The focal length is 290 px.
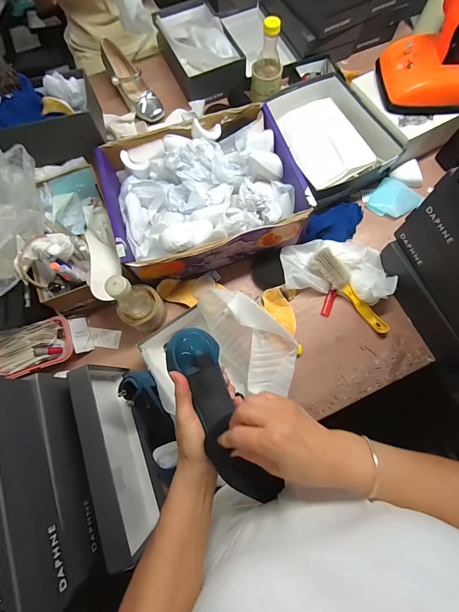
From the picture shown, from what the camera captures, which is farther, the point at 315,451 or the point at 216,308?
the point at 216,308

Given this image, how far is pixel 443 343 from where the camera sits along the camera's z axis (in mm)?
595

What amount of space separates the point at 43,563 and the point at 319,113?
3.365 feet

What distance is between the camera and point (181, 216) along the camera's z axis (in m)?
0.668

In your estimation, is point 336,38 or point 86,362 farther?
point 336,38

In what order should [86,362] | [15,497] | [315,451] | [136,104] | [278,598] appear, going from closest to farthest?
[278,598]
[315,451]
[15,497]
[86,362]
[136,104]

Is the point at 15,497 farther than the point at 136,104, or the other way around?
the point at 136,104

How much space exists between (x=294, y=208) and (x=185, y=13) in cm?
72.8

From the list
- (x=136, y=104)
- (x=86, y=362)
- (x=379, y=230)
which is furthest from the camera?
(x=136, y=104)

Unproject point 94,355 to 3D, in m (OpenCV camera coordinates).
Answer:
(-0.305, 0.111, 0.645)

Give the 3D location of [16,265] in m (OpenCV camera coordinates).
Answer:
(-0.405, -0.077, 0.546)

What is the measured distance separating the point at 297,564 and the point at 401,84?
2.934 feet

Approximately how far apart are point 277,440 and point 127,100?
0.978 m

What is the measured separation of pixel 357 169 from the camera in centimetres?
71.3

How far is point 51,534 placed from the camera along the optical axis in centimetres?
37.2

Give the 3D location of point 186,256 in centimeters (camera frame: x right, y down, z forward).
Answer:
(-8.5, -9.7, 56.0)

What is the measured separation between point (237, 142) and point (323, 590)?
0.755 m

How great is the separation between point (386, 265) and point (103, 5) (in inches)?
45.44

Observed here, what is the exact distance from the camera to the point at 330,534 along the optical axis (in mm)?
241

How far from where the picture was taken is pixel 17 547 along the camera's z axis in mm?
320

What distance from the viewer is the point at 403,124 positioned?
667mm

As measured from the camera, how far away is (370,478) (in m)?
0.277

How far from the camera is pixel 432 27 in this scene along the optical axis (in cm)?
75.1
